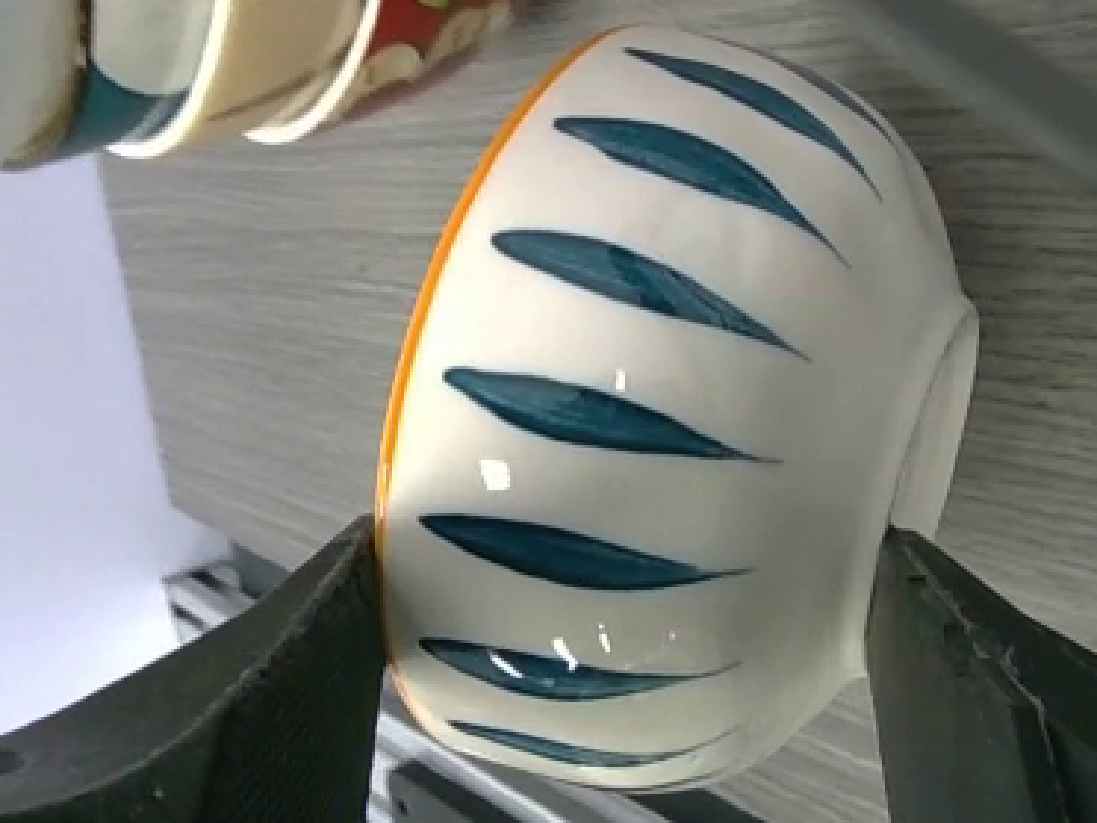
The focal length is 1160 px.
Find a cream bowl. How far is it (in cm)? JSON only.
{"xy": [685, 370], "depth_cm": 12.9}
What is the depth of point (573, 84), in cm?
14.7
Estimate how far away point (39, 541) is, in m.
0.513
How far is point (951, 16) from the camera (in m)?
0.183
